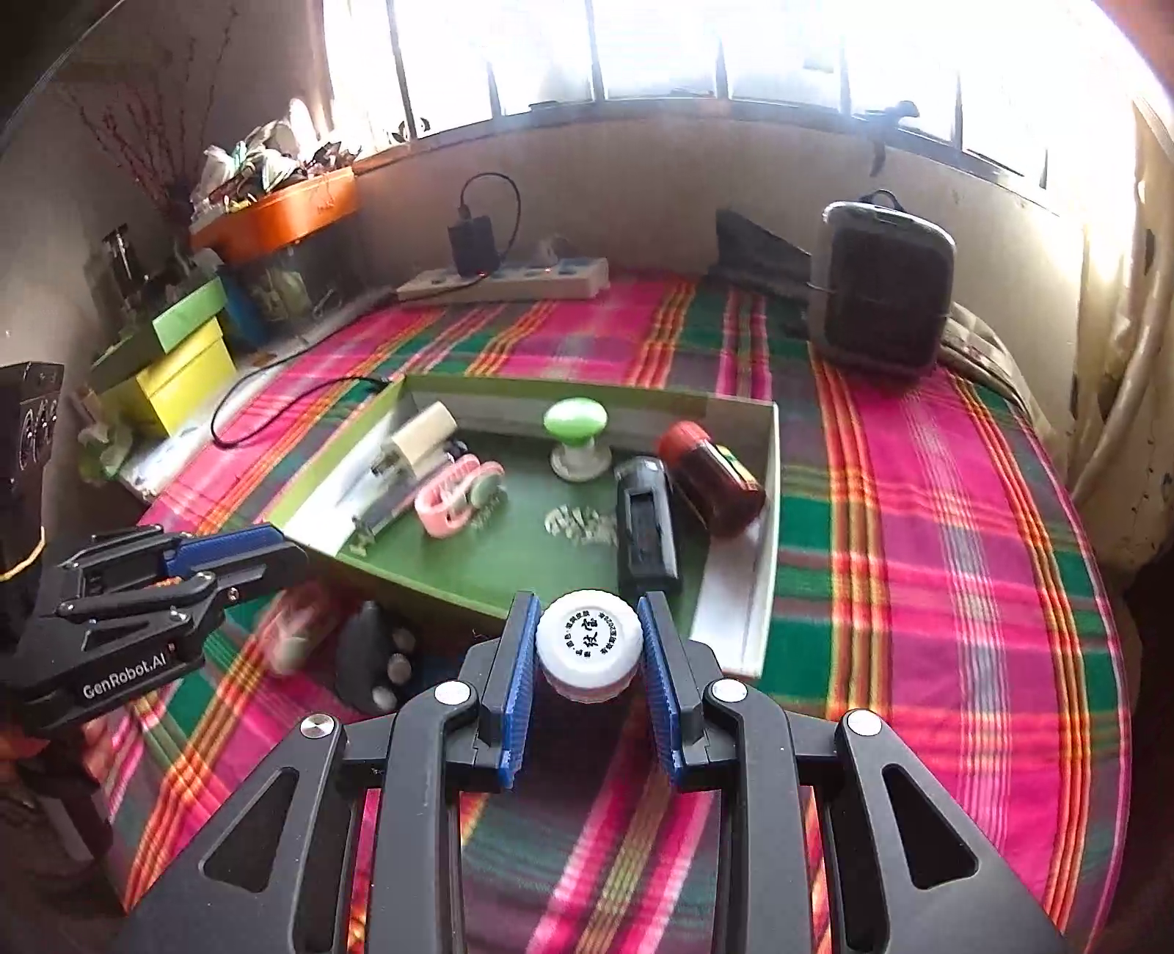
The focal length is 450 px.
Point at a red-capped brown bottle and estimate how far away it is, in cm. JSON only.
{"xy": [719, 488], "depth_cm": 19.1}
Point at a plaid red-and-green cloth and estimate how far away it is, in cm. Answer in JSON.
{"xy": [939, 597], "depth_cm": 16.6}
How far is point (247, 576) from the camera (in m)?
0.134
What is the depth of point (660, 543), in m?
0.184
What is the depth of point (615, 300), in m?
0.435
